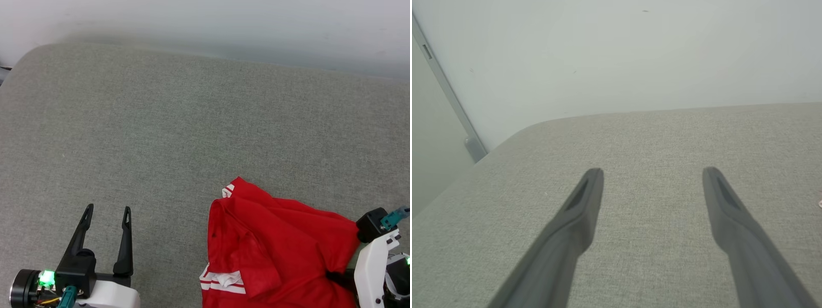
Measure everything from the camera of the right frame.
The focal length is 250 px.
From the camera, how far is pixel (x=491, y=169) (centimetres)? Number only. 42
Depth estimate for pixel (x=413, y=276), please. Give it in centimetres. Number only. 27
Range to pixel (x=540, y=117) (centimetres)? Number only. 83
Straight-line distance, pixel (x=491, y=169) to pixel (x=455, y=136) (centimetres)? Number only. 56
